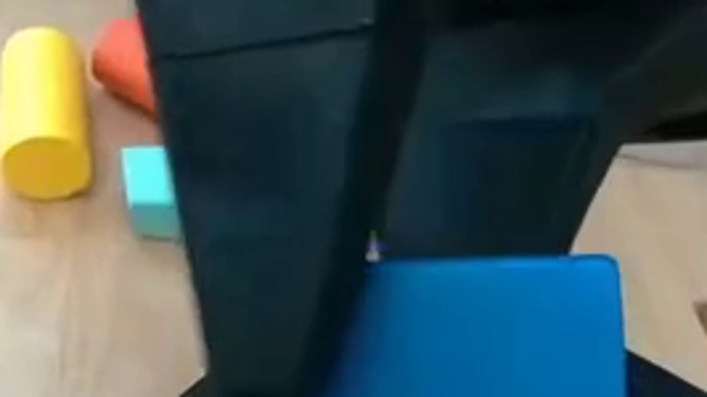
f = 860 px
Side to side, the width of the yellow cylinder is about 1.1 in.
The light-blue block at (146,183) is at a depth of 11.3 in.
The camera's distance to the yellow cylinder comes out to 11.2 in.
